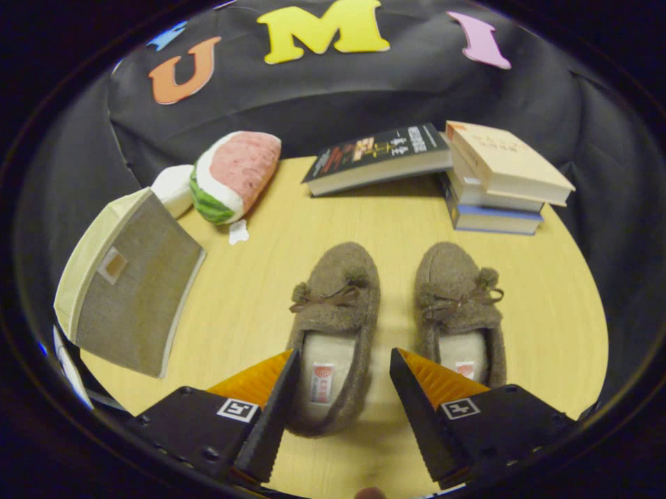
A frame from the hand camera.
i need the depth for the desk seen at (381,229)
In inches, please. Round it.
13 inches
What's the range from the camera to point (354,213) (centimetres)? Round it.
37 centimetres
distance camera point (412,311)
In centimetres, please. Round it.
23 centimetres
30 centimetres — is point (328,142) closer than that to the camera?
no
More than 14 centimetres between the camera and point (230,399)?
no
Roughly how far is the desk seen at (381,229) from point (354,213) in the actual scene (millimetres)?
61 millimetres
